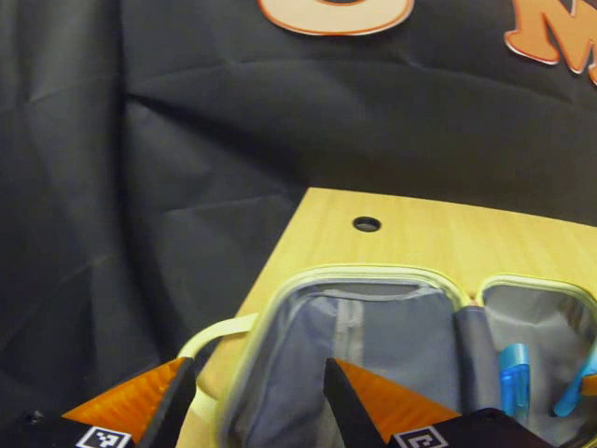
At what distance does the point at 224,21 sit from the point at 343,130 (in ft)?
1.140

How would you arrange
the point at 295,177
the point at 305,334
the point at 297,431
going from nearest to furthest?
the point at 297,431
the point at 305,334
the point at 295,177

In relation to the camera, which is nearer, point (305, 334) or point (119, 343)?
point (305, 334)

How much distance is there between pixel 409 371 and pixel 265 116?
0.560 m

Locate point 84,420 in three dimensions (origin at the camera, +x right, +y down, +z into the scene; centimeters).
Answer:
(-6.9, 7.5, 5.9)

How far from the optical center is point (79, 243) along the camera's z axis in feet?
1.920

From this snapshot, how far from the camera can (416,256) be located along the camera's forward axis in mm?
534

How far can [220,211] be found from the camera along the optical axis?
725 millimetres

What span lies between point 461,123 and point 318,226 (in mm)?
380

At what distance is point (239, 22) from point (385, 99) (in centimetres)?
32.5

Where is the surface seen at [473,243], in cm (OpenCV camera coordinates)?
(37.8, 4.1, 56.2)

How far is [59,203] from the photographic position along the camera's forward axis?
515 mm

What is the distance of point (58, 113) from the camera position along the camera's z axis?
43.1 centimetres

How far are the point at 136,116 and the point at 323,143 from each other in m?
0.448

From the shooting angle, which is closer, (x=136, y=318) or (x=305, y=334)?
(x=305, y=334)

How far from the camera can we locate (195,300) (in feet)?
2.854

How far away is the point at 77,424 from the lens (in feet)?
0.171

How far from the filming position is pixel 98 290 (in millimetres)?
657

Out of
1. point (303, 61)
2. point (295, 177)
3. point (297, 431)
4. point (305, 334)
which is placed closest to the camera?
point (297, 431)

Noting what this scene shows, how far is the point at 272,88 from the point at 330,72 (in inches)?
4.70

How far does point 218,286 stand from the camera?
85.4 cm

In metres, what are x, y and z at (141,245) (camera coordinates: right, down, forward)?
(-0.440, 0.067, 0.754)
